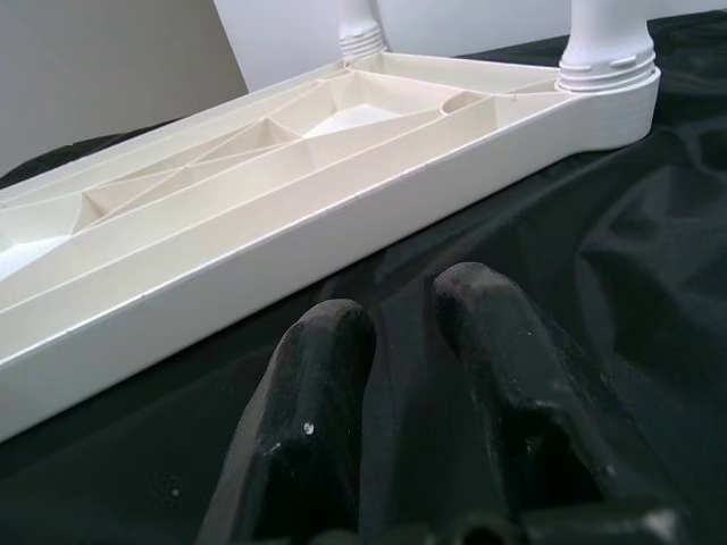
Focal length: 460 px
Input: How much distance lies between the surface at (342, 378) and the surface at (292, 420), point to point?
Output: 1.3 cm
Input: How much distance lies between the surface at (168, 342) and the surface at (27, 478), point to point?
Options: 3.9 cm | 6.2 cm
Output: 6.2 cm
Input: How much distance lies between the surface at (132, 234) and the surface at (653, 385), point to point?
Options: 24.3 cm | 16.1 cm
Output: 24.3 cm
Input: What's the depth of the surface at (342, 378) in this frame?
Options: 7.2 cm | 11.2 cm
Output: 7.2 cm
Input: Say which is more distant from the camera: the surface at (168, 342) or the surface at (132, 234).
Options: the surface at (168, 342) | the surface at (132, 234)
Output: the surface at (132, 234)
